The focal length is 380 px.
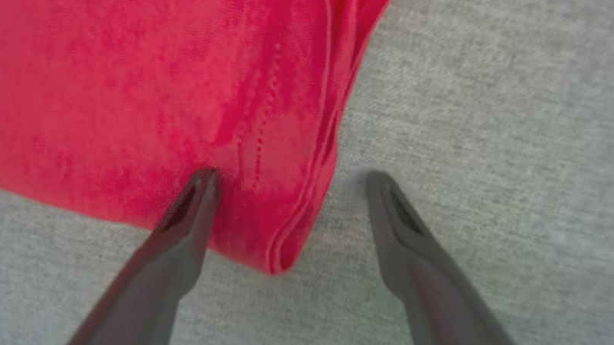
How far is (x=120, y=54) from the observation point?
88 millimetres

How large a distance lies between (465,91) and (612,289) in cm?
6.4

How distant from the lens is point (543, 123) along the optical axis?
89mm

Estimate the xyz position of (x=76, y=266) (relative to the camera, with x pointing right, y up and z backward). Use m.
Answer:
(-0.072, -0.030, -0.113)

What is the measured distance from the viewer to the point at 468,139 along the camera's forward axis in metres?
0.091

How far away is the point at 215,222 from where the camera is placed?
0.101 metres

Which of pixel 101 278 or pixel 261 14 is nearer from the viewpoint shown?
pixel 261 14

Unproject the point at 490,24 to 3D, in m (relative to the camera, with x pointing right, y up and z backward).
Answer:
(0.040, 0.032, -0.083)

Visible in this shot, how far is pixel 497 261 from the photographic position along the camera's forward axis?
10.1 centimetres

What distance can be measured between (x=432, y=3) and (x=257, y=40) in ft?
0.129

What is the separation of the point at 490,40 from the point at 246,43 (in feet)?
0.178

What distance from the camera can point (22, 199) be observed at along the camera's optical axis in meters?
0.107

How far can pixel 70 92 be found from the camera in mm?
92

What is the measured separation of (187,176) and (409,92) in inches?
2.33

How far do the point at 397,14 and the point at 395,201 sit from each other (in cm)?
4.3

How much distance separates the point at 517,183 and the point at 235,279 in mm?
78

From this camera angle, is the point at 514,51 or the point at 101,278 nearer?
the point at 514,51

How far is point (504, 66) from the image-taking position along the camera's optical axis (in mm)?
85

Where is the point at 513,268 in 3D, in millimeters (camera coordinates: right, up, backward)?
(52, -24, -101)

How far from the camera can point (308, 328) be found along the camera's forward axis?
0.373 feet
